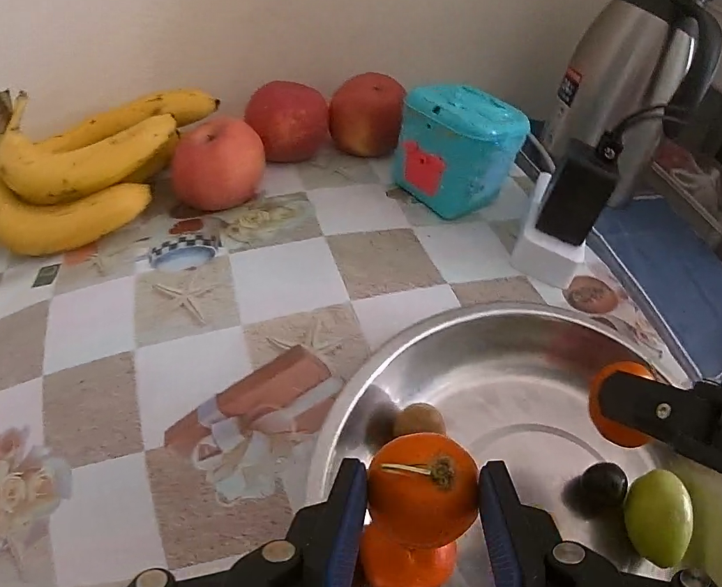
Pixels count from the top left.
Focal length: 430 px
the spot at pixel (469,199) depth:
31.4 centimetres
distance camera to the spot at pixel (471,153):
28.0 centimetres
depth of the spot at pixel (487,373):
22.8 centimetres
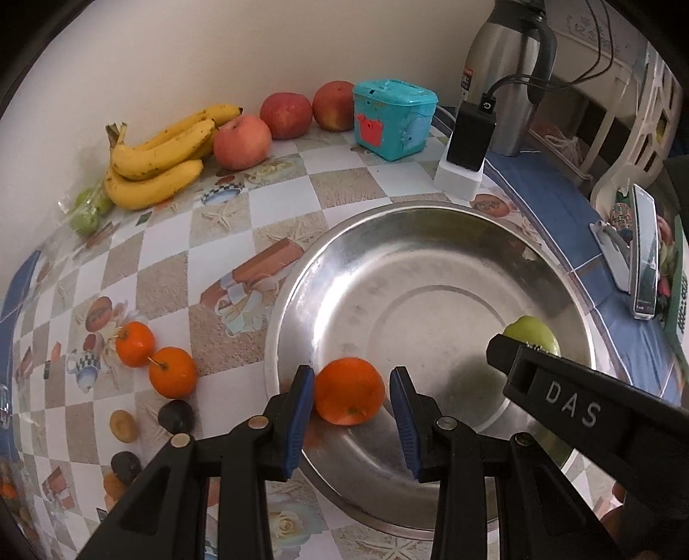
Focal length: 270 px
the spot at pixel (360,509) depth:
10.1 centimetres
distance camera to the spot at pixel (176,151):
22.5 centimetres
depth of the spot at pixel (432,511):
11.0 centimetres
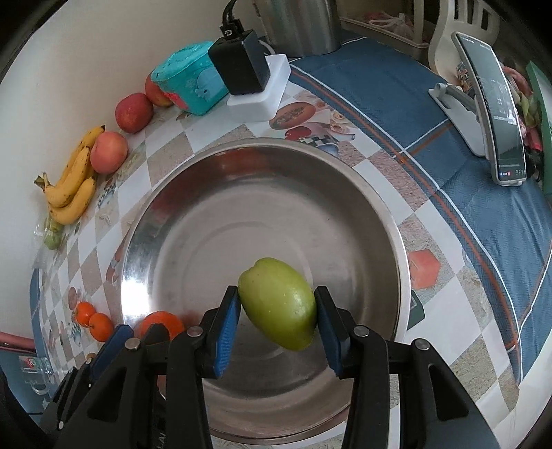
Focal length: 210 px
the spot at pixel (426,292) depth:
12.1 centimetres
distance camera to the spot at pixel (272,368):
13.7 centimetres
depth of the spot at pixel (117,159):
24.7 centimetres
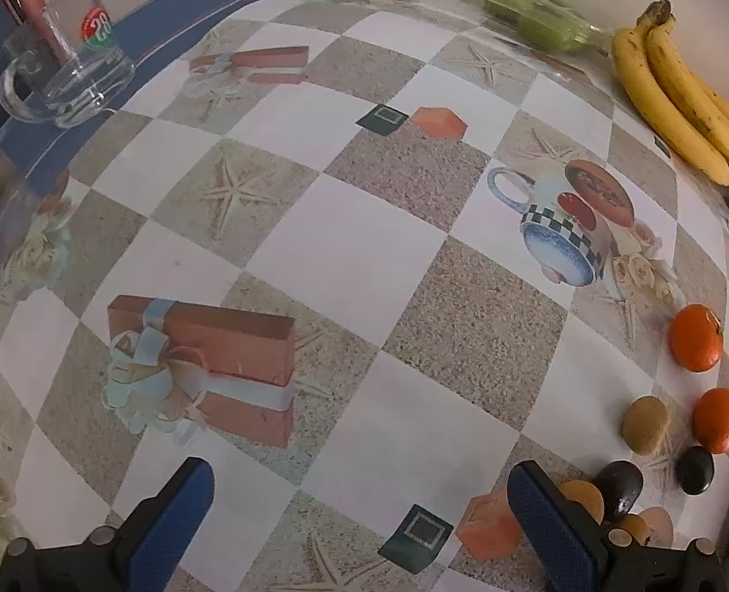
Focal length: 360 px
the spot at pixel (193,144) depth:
17.1 centimetres
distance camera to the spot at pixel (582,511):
6.7 centimetres
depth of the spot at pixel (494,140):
17.8 centimetres
